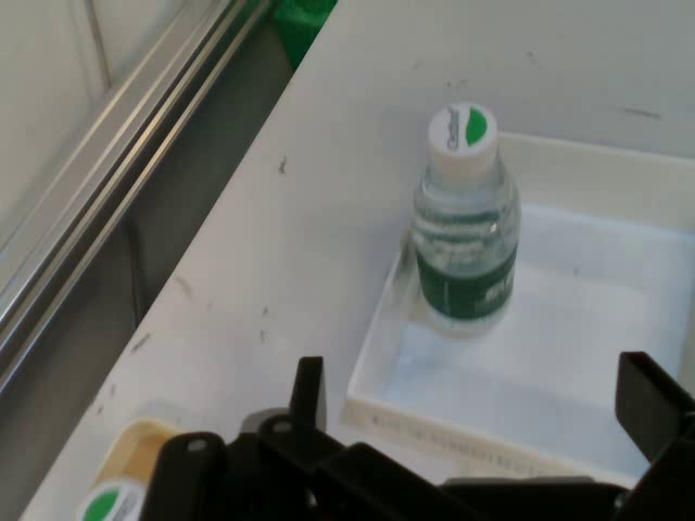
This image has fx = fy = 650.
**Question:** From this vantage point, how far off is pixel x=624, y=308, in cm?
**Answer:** 44.4 centimeters.

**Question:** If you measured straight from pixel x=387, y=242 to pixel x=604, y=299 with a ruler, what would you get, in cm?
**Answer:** 16.1 centimeters.

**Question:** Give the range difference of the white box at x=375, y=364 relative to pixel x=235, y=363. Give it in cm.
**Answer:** -8.0 centimeters.

